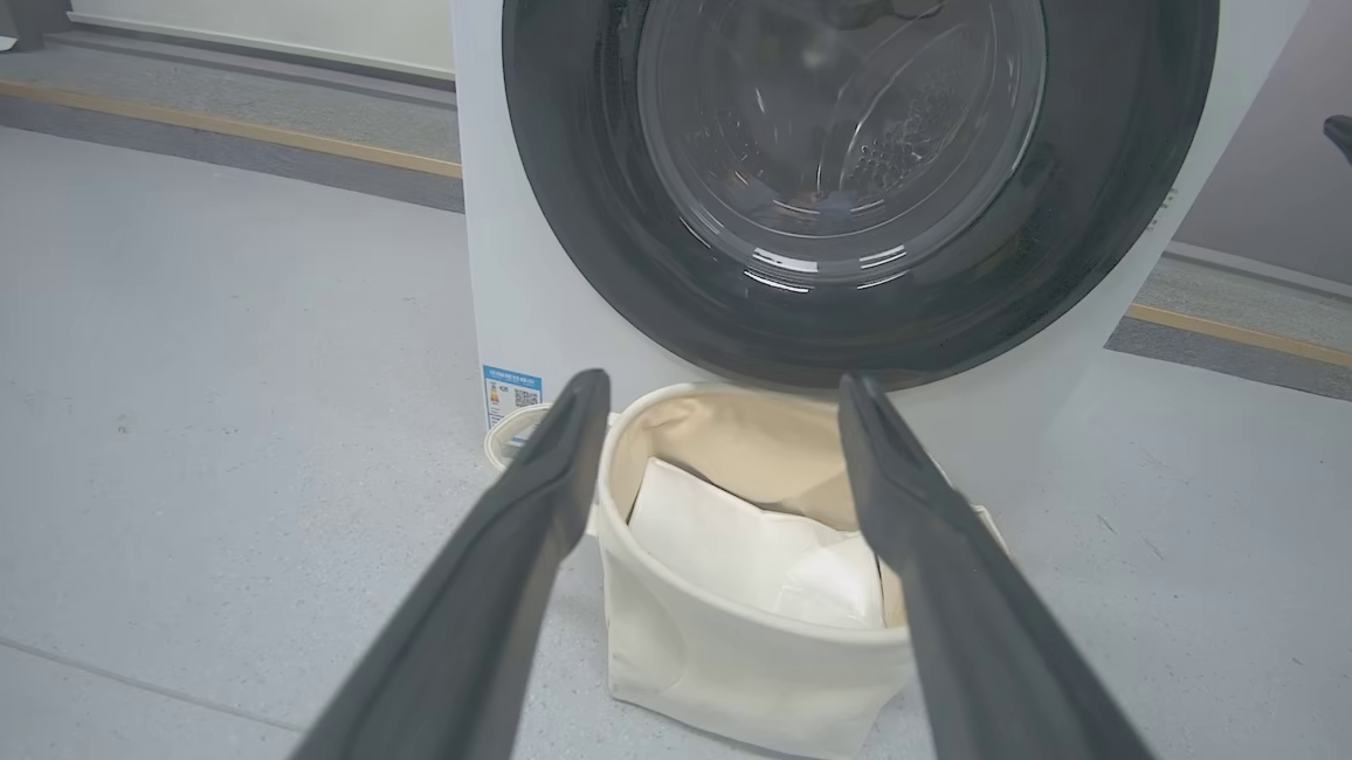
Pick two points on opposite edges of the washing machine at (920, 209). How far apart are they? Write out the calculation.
Physical size ≈ 61.7 cm
Endpoints: (466, 209), (1187, 209)
Size in the image = 1187 - 466 = 721 px
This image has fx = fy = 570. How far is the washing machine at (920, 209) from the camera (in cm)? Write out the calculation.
Depth = focal length · physical size / size in the image = 570 · 61.7 / 721 = 48.8 cm
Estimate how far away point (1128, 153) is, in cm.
39.0
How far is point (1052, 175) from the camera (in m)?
0.41
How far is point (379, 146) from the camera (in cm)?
125.9
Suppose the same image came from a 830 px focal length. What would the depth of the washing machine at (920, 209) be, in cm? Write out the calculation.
Depth = focal length · physical size / size in the image = 830 · 61.7 / 721 = 71.0 cm
